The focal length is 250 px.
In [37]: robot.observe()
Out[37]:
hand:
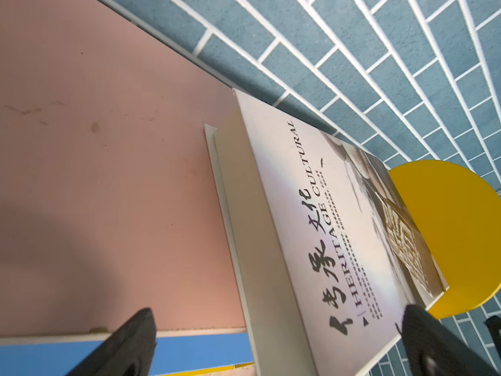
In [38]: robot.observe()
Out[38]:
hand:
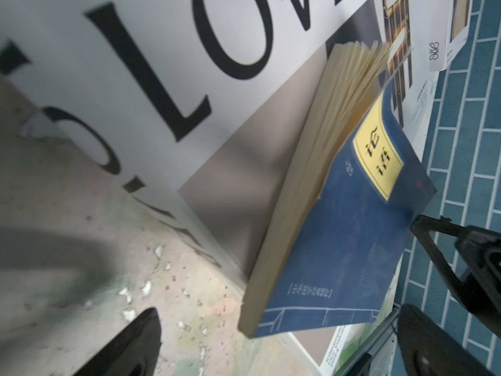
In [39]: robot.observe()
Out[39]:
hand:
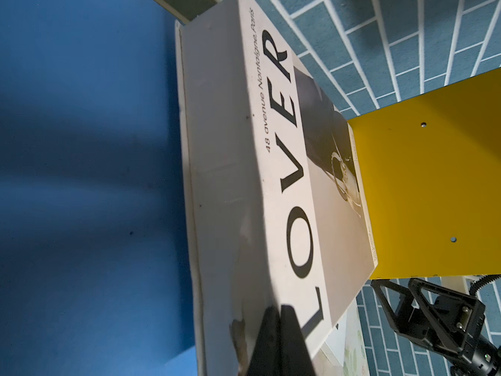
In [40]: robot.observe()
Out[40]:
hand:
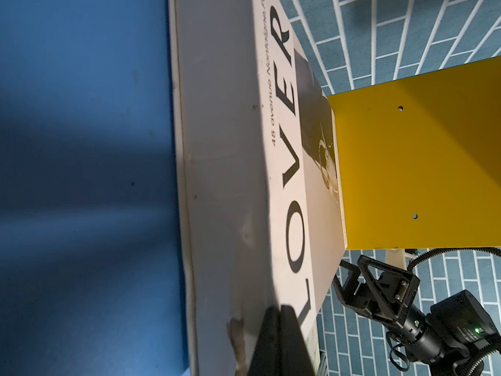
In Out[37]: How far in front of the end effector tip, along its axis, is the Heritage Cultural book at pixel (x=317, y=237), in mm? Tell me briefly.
66 mm more.
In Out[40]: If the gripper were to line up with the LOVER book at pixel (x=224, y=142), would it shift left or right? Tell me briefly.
Left, I think.
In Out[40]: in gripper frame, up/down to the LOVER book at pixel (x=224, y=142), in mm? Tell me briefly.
Jog 51 mm up.
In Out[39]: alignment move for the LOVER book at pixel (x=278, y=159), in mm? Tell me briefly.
Jog 2 mm right and 36 mm up.
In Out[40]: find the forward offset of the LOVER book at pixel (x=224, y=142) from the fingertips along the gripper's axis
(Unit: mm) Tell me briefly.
Looks like 34 mm.
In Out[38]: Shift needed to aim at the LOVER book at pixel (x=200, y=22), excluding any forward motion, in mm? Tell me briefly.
The move is 22 mm left and 91 mm up.
